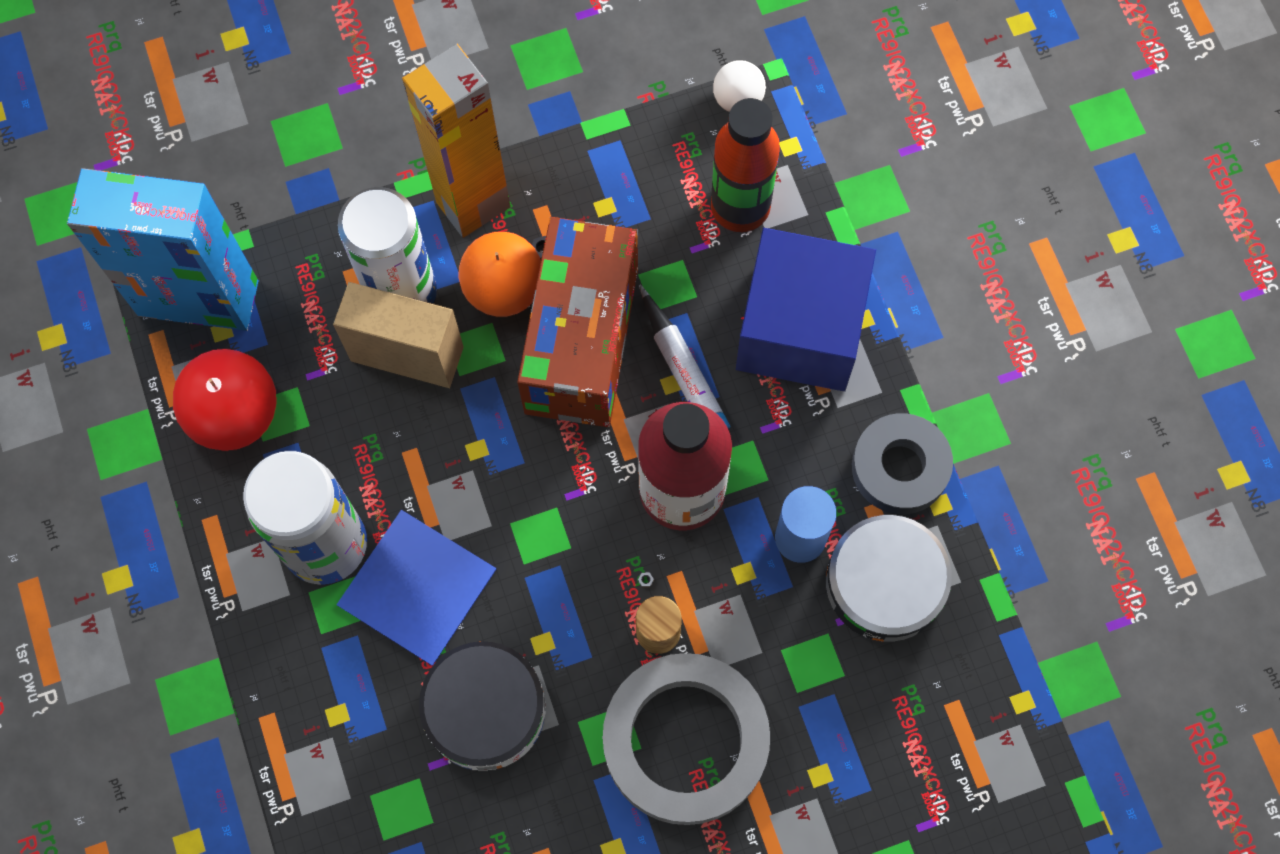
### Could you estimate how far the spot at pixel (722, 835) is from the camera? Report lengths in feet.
about 4.0 ft

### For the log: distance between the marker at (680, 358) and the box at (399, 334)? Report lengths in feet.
about 0.7 ft

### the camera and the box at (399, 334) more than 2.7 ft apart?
yep

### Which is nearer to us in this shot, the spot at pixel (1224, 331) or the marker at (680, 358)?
the marker at (680, 358)

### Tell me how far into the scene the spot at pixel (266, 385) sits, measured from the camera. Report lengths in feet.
about 4.1 ft

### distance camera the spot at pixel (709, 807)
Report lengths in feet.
about 3.9 ft

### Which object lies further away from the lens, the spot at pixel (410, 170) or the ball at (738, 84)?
the spot at pixel (410, 170)

